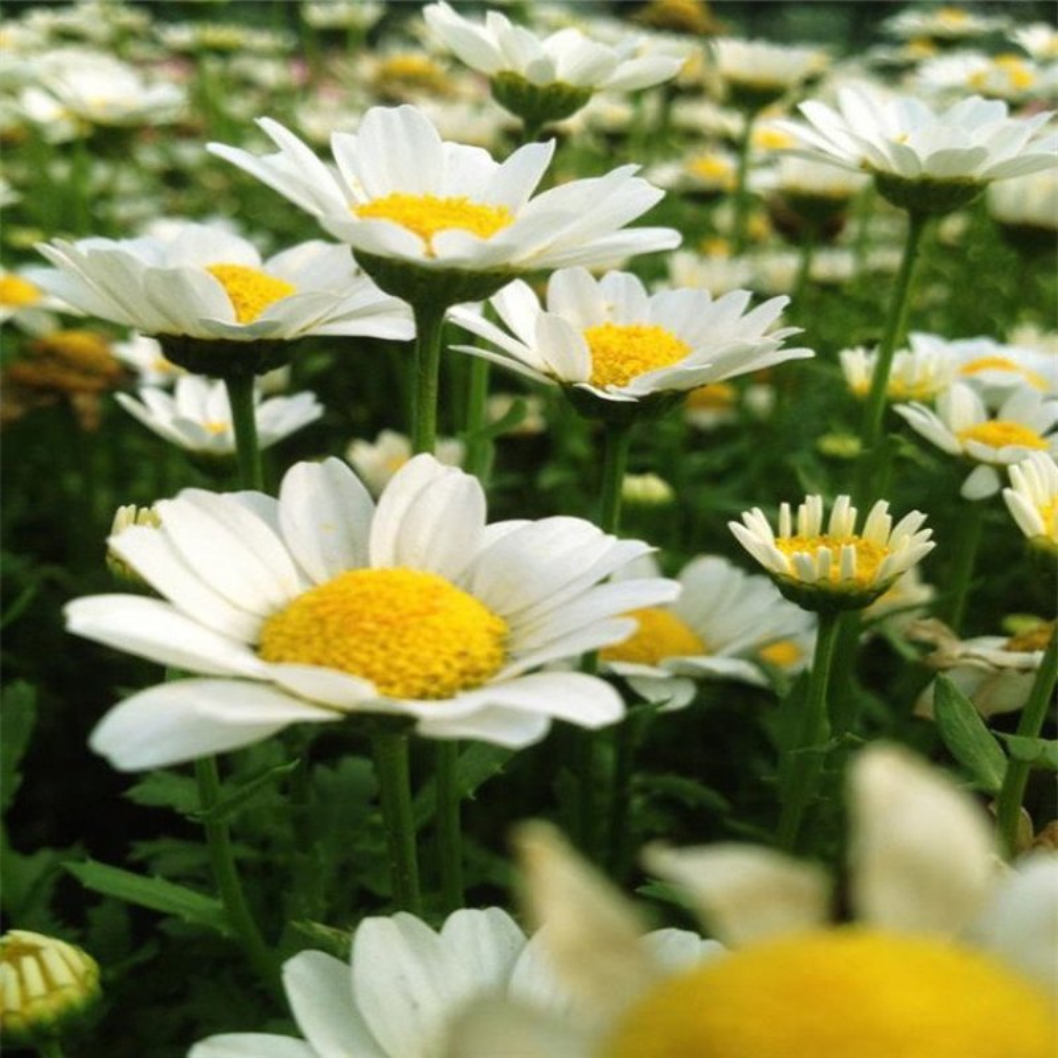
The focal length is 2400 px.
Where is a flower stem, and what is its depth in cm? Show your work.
Pixel: (885, 357)
Endpoints: (856, 503), (917, 214)
Size in pixels = √((917 - 856)² + (503 - 214)²) = 295 px
Real size ≈ 2.8 cm
Distance from the camera = focal length · real size / size in pixels = 2400 · 2.8 / 295 = 22.8 cm
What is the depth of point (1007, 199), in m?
0.31
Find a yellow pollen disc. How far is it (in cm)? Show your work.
Pixel: (390, 632)
Endpoints: (266, 622), (504, 643)
Size in pixels = √((504 - 266)² + (643 - 622)²) = 239 px
Real size ≈ 1.6 cm
Distance from the camera = focal length · real size / size in pixels = 2400 · 1.6 / 239 = 16.1 cm
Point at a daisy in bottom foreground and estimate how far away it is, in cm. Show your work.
Pixel: (357, 614)
Endpoints: (72, 630), (675, 593)
Size in pixels = √((675 - 72)² + (630 - 593)²) = 604 px
Real size ≈ 4.1 cm
Distance from the camera = focal length · real size / size in pixels = 2400 · 4.1 / 604 = 16.3 cm
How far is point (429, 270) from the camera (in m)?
0.18
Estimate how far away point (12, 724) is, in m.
0.23
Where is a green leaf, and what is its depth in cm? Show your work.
Pixel: (151, 894)
Endpoints: (64, 864), (226, 919)
Size in pixels = √((226 - 64)² + (919 - 864)²) = 171 px
Real size ≈ 1.4 cm
Distance from the camera = focal length · real size / size in pixels = 2400 · 1.4 / 171 = 19.6 cm
